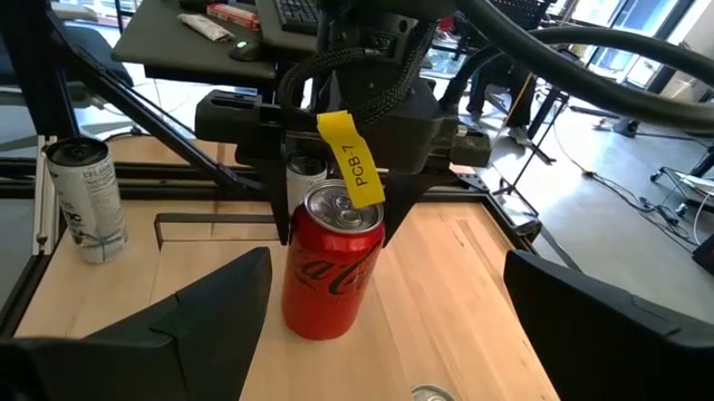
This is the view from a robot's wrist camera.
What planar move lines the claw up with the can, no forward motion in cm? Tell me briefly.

3.7 cm to the left and 8.2 cm down.

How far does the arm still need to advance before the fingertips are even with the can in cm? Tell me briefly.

11.5 cm ahead.

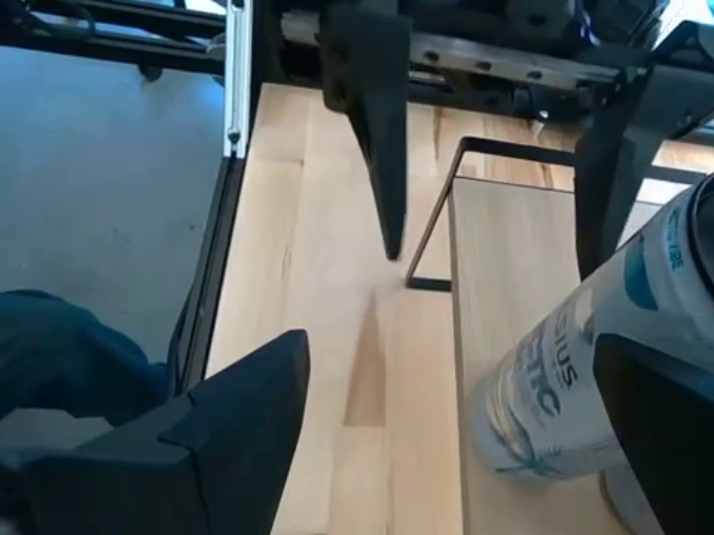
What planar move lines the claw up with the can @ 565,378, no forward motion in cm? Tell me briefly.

3.4 cm to the right and 2.6 cm down.

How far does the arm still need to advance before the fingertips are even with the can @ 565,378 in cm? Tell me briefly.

2.8 cm ahead.

